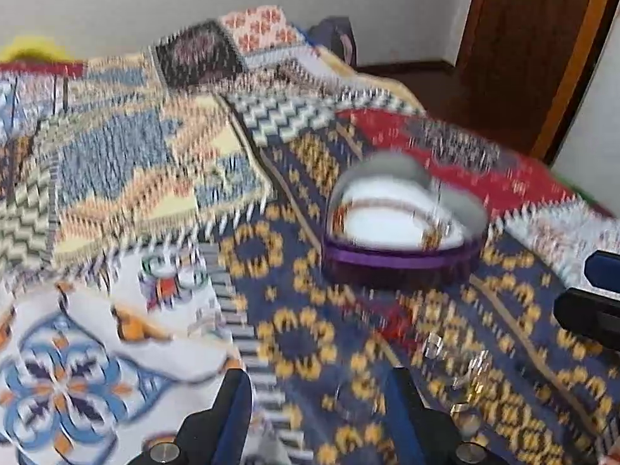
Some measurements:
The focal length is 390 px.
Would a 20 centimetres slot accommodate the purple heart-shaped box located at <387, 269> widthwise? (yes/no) yes
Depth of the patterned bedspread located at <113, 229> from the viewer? about 24.3 centimetres
